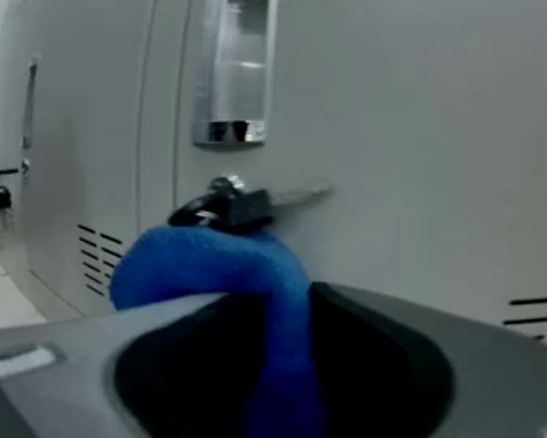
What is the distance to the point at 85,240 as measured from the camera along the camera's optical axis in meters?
0.190

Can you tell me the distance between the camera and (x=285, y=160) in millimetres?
107

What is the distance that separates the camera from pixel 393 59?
7.9 centimetres

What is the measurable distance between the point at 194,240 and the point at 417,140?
9.6 cm

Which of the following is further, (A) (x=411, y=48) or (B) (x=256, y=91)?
(B) (x=256, y=91)

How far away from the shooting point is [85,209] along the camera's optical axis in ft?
0.590

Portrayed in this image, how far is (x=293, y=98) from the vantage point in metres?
0.098

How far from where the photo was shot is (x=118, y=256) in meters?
0.173

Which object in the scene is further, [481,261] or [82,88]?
[82,88]

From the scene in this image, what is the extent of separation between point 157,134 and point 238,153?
5.7 cm

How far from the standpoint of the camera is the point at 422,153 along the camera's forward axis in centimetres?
8.5

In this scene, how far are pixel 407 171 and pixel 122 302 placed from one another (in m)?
0.134

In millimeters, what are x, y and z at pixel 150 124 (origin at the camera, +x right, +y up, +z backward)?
(-75, 54, -132)

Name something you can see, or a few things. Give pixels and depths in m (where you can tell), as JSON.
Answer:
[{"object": "lock", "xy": [245, 204]}, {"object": "cloth", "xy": [238, 287], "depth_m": 0.097}, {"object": "recessed handle", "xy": [241, 51], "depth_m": 0.101}, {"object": "door", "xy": [464, 74], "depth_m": 0.070}]

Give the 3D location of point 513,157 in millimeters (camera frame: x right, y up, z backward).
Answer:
(96, 19, -71)

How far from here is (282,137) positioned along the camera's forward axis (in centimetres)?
10.5

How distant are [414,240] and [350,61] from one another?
0.265ft

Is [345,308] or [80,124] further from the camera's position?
[80,124]
